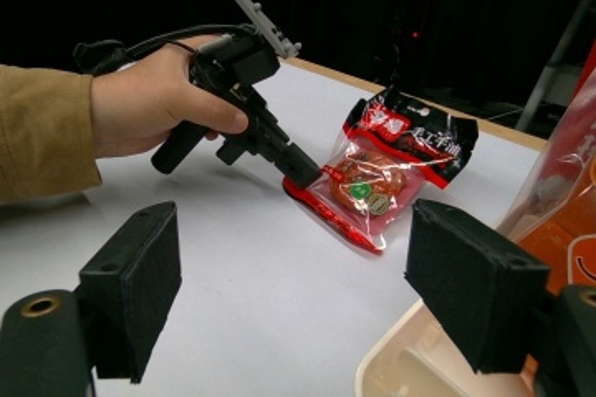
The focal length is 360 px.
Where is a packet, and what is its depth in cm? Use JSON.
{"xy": [404, 144], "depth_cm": 31.0}
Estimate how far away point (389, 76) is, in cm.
190.5
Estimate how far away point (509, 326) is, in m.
0.069
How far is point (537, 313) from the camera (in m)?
0.066
